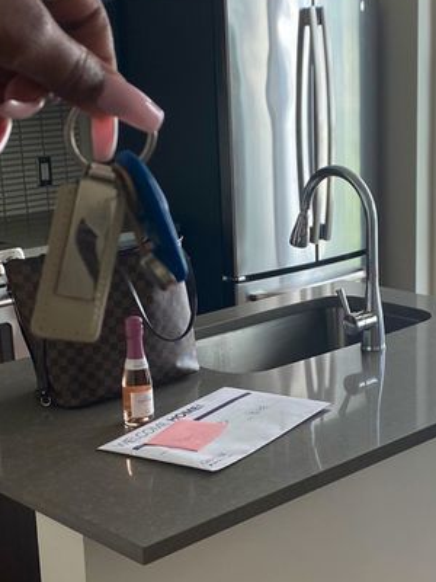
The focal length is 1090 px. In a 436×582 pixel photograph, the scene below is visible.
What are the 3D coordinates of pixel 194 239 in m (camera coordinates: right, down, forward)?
(-0.08, -0.19, 4.08)

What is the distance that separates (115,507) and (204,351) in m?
0.99

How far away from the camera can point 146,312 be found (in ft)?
7.11

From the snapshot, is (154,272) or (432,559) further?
(432,559)

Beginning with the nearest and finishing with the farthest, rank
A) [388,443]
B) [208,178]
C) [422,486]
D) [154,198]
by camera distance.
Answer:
[154,198], [388,443], [422,486], [208,178]

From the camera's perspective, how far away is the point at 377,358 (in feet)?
7.90

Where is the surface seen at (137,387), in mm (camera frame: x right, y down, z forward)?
(-149, 182, 2075)

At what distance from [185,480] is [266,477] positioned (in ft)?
0.44

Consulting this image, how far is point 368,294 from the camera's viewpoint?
2.44 meters

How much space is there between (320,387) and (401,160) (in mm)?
2350

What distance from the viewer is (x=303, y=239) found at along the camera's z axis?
7.75 ft

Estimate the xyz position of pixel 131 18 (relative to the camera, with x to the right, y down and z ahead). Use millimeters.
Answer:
(-317, -1017, 4167)

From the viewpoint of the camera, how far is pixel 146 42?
13.5 feet

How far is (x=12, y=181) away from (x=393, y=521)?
102 inches

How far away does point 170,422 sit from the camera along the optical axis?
6.68ft

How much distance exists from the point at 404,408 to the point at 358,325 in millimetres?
403

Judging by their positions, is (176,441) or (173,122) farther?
(173,122)

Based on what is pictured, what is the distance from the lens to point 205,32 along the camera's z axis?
384 cm

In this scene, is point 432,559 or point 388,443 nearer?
point 388,443

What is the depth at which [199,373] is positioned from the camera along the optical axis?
2342 mm

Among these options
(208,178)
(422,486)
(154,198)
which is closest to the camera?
(154,198)

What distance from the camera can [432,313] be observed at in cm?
279

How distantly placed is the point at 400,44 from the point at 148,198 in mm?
3762
